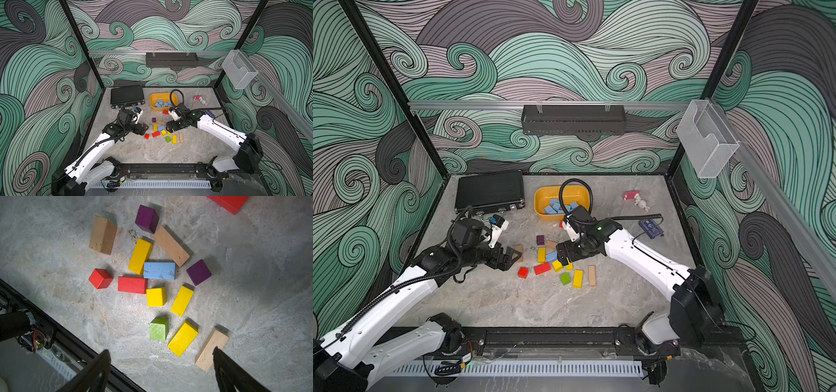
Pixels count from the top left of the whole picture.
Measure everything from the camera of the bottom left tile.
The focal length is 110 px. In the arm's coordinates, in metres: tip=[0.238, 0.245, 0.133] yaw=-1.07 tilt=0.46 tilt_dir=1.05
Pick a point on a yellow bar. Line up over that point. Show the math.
Yellow bar: pixel (140, 256)
Going straight down, the gripper lands at: (176, 314)
Offset right in the image ≈ -0.069 m
Offset up in the image ≈ 0.107 m
Image right, in the arm's axes = (cos(yaw), sin(yaw)) = (cos(-1.07), sin(-1.07)) = (0.480, -0.877)
Image up, in the arm's axes = (-sin(yaw), cos(yaw)) = (0.877, 0.480)
Move = offset right * image right + offset up * image up = -0.069 * (0.480, -0.877) + 0.107 * (0.877, 0.480) = (0.061, 0.112) m
Target = tip + move = (0.238, 0.245) + (0.061, 0.112) = (0.299, 0.357) m
Distance to move = sqrt(0.061^2 + 0.112^2) = 0.128 m
Lined up already (within 0.02 m)? 0.128 >= 0.02, so no
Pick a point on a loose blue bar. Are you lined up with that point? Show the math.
Loose blue bar: pixel (159, 270)
Going straight down, the gripper lands at: (176, 314)
Offset right in the image ≈ -0.030 m
Offset up in the image ≈ 0.080 m
Image right, in the arm's axes = (cos(yaw), sin(yaw)) = (cos(-1.07), sin(-1.07)) = (0.480, -0.877)
Image up, in the arm's axes = (-sin(yaw), cos(yaw)) = (0.877, 0.480)
Move = offset right * image right + offset up * image up = -0.030 * (0.480, -0.877) + 0.080 * (0.877, 0.480) = (0.056, 0.065) m
Target = tip + move = (0.238, 0.245) + (0.056, 0.065) = (0.294, 0.310) m
Distance to move = sqrt(0.056^2 + 0.065^2) = 0.086 m
Lined up (within 0.02 m)? 0.086 >= 0.02, so no
